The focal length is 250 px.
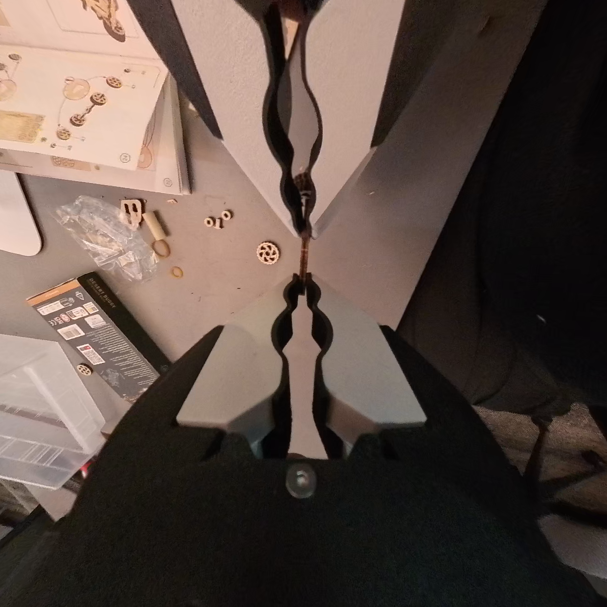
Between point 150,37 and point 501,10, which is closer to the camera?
point 150,37

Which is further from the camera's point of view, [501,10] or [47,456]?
[47,456]

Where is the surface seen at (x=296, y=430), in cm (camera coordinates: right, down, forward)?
(-1.0, 18.8, 37.8)

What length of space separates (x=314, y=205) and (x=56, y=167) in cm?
24.2

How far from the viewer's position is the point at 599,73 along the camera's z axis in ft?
0.424

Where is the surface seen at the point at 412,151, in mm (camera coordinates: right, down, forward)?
(79, -110, 185)

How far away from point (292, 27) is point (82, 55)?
15.4cm

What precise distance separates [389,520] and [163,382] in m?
0.064

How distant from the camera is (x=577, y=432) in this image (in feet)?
3.634

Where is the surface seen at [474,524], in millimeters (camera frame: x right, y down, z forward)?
(29, 38, 44)

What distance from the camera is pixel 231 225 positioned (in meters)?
0.235

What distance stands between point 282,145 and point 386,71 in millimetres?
46

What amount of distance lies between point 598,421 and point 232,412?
496 millimetres

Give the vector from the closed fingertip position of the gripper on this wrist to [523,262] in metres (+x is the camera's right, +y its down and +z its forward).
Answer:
(0.153, -0.013, 0.026)

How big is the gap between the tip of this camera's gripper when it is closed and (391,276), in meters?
0.117

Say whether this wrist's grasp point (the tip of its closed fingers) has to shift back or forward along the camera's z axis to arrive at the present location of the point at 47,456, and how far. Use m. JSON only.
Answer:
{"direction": "forward", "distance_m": 0.257}

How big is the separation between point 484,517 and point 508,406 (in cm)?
32.0

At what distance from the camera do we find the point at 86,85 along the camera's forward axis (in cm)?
17.5

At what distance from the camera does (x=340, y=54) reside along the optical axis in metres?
0.073

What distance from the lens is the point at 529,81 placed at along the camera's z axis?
155 millimetres

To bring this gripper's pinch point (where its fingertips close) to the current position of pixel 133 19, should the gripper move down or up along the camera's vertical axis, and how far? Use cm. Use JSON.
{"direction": "up", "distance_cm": 16.5}

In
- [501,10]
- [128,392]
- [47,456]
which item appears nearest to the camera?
[501,10]

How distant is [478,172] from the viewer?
186 millimetres

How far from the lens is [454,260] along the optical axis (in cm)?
21.6

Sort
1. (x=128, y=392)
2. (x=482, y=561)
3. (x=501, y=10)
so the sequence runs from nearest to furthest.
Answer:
(x=482, y=561)
(x=501, y=10)
(x=128, y=392)

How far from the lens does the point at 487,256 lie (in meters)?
0.202
